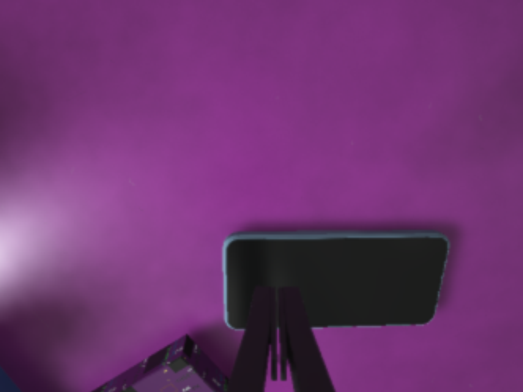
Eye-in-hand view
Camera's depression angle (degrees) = 72 deg
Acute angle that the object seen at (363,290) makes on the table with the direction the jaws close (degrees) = 1 deg
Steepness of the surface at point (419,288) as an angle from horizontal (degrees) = 0 deg
